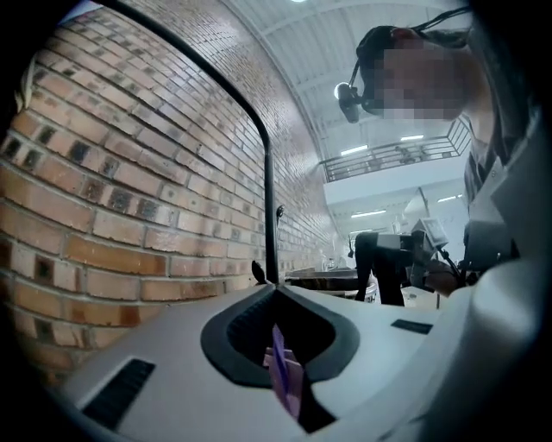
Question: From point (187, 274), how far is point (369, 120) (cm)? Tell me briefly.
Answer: Around 612.4 centimeters.

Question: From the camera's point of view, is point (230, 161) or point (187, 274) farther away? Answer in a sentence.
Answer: I think point (230, 161).

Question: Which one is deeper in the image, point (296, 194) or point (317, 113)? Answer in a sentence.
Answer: The more distant is point (317, 113).

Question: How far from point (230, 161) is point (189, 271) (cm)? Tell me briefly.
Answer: Approximately 45.6 centimeters.

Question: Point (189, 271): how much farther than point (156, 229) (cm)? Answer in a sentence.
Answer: My estimate is 5.5 centimeters.

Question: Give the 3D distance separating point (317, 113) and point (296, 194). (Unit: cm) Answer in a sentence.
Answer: It's about 442.6 centimeters.

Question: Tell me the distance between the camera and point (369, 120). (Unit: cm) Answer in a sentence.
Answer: The depth is 346.3 centimeters.

